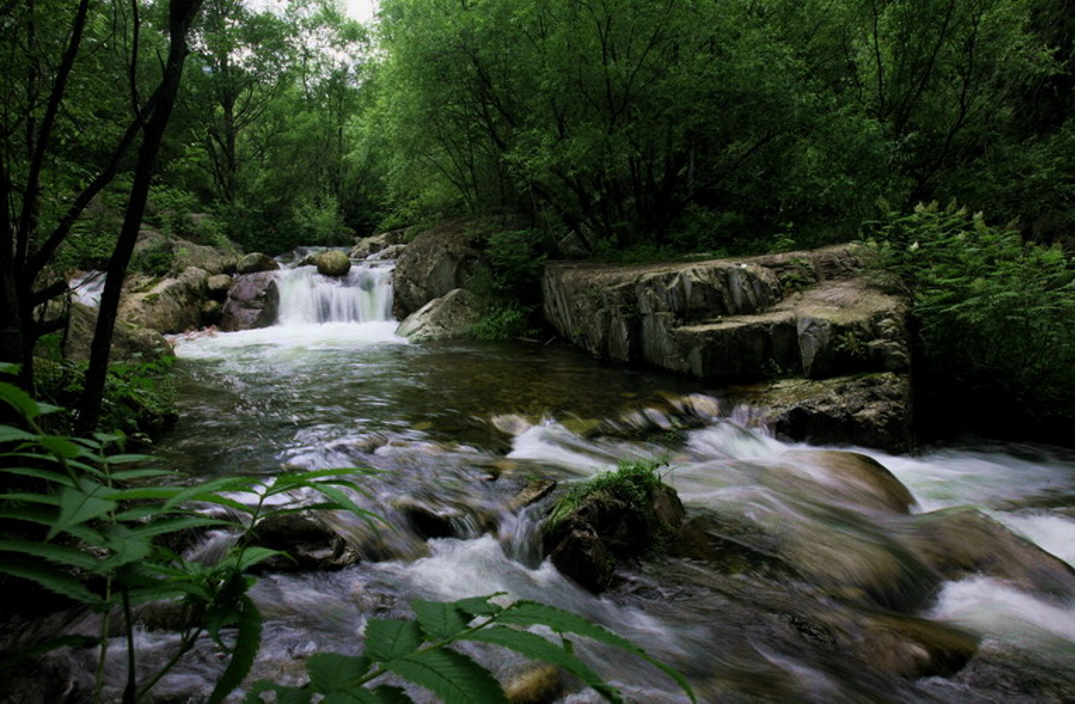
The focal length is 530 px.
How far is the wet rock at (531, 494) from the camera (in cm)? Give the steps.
Endpoints: (510, 506), (556, 480)
True size ~ 42.0 cm
Size in the image = sqrt((556 - 510)**2 + (506 - 480)**2) = 53 px
Distance from the camera = focal length * true size / size in the image = 530 * 42.0 / 53 = 420.0 cm
